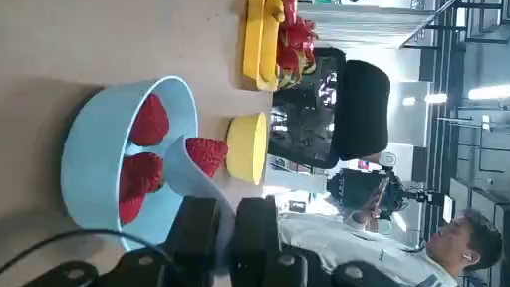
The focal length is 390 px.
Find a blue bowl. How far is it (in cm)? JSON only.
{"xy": [97, 142], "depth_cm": 20.9}
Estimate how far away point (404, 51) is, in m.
6.799
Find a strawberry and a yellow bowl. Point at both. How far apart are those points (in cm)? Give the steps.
Strawberry: at (149, 127), depth ≈ 27.4 cm
Yellow bowl: at (247, 130), depth ≈ 58.7 cm
Offset across the image ≈ 7.1 cm
Depth offset = 58.7 - 27.4 = 31.3 cm
Straight-line distance = √(offset across the image² + depth offset²) = √(7.1² + 31.3²) = 32.1 cm
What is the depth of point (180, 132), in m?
0.309
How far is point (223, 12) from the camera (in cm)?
53.2
